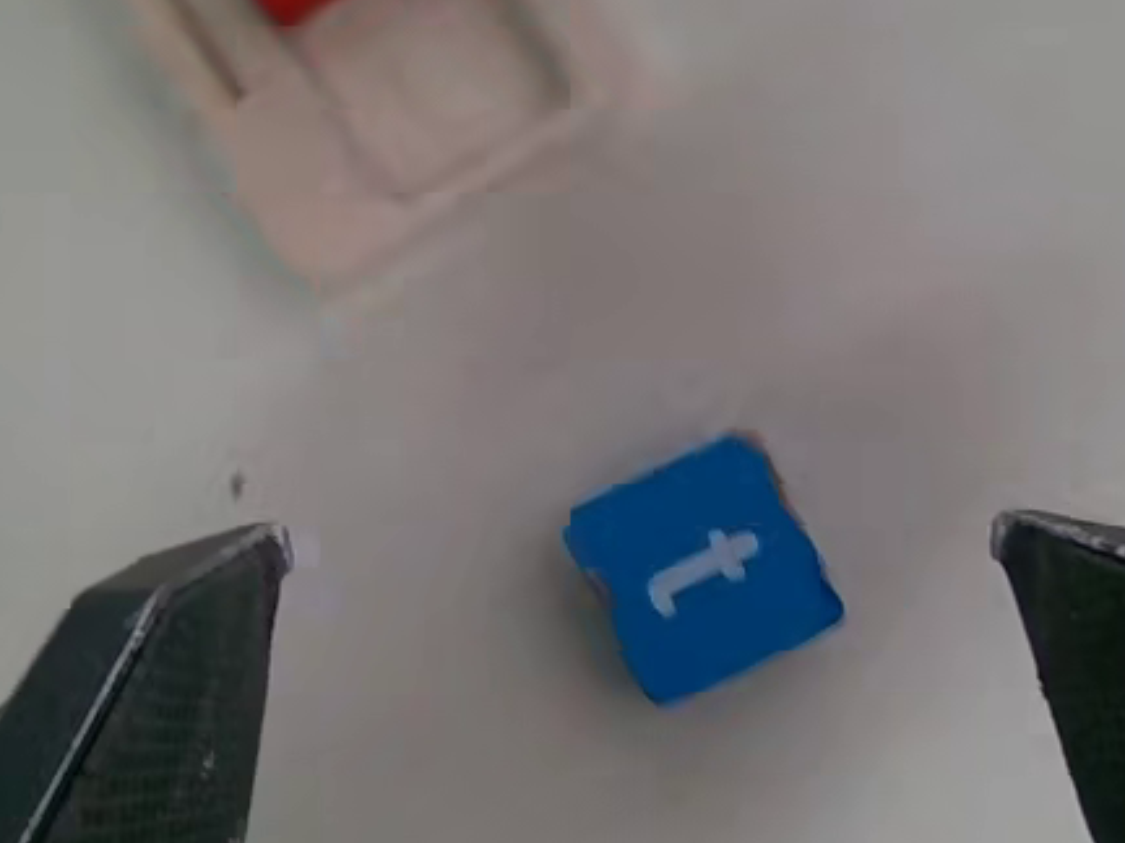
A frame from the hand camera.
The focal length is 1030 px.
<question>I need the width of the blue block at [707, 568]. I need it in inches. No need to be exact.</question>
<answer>1 in</answer>
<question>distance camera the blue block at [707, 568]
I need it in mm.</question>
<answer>138 mm</answer>
